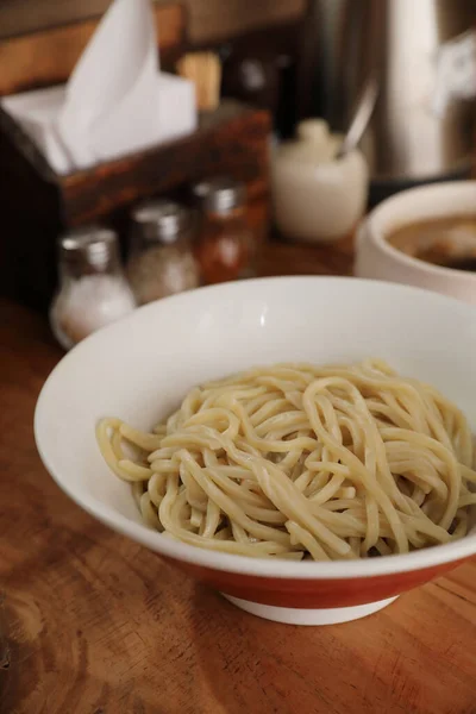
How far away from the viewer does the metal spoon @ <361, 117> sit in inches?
38 in.

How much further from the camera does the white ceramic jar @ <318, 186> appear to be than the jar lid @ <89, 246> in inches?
The white ceramic jar @ <318, 186> sits 6 in further back.

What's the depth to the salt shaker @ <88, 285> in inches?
Around 32 in.

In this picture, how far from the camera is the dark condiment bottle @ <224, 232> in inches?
35 in from the camera.

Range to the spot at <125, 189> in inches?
It's 34 in away.

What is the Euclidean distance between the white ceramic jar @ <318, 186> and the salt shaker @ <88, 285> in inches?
About 9 in, straight-line.

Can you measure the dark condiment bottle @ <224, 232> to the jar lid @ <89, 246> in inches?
approx 5 in

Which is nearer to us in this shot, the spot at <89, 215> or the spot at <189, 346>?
The spot at <189, 346>, it seems.

